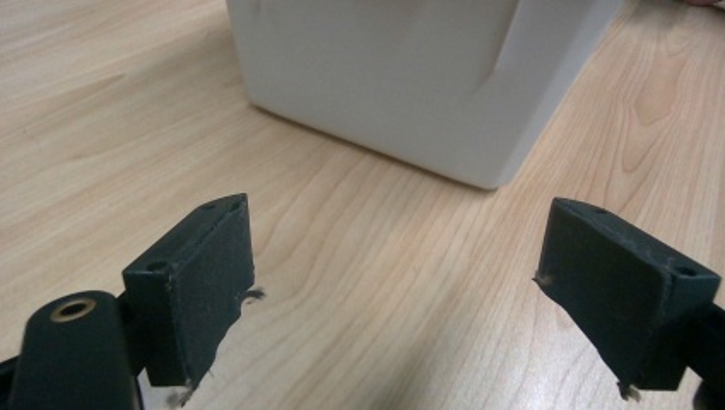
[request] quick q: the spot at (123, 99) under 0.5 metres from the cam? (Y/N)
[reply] Y
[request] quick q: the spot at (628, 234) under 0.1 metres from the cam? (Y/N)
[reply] Y
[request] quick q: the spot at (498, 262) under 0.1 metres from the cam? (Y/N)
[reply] N
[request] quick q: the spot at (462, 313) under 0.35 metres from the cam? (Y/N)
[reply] Y
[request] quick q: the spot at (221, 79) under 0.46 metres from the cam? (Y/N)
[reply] Y
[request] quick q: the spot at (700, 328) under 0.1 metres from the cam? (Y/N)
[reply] Y
